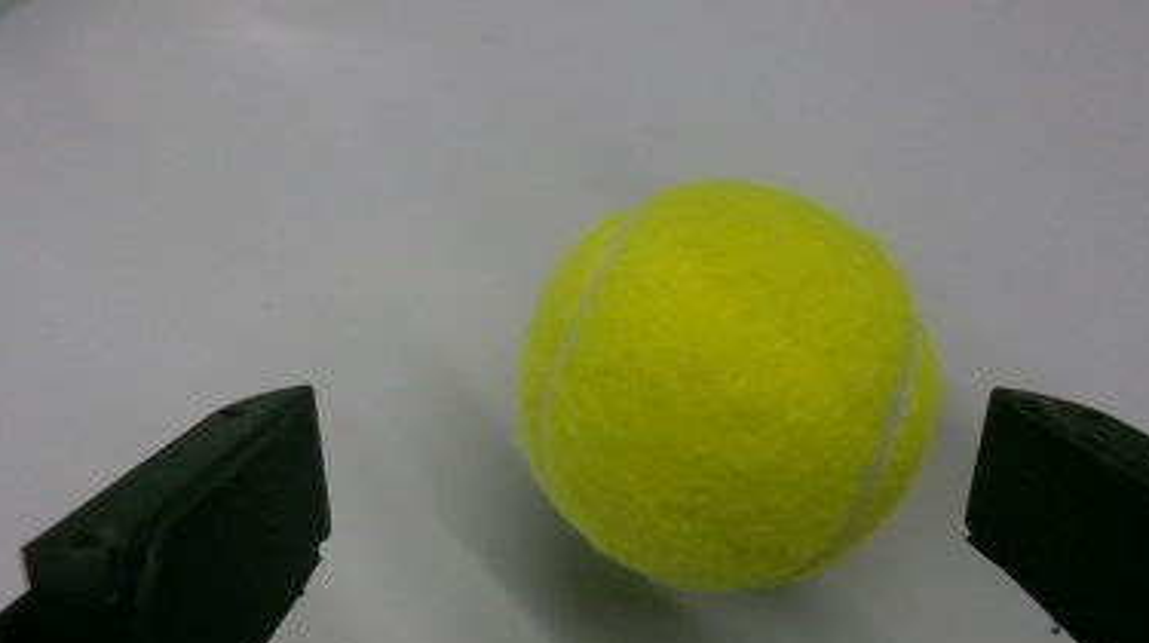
So how far away from us is the yellow tennis ball @ (724, 381) in this picture, in inches? Roughly is fine.
3 in
For a 1.8 in opening, is the yellow tennis ball @ (724, 381) narrow enough? Write 1 for yes and 0 for no.
0
